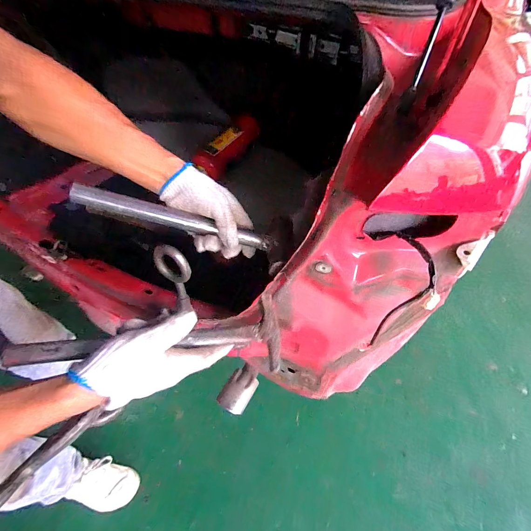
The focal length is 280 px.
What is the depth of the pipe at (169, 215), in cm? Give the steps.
Edge pixels: (68, 193), (270, 247)
Physical span: about 30.2 cm
Span in the image = sqrt((270 - 68)^2 + (247 - 193)^2) = 209 px
Depth = focal length * physical span / span in the image = 280 * 30.2 / 209 = 40.5 cm
